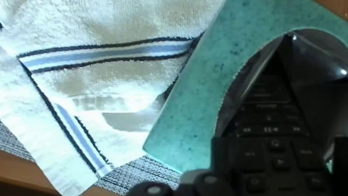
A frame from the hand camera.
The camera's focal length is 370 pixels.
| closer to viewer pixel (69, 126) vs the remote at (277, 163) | The remote at (277, 163) |
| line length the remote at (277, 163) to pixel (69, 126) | 20.6 cm |
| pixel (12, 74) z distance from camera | 31.5 cm |
